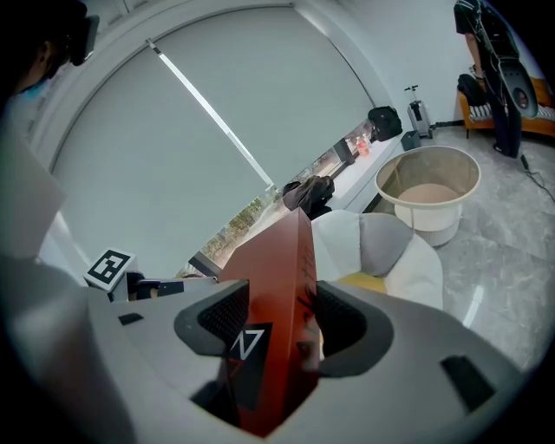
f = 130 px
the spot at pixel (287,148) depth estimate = 90.5 cm
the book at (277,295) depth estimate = 10.3 cm
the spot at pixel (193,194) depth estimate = 76.0 cm
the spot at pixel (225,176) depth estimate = 80.9 cm
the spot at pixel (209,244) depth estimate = 106.2 cm
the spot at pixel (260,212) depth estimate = 120.2 cm
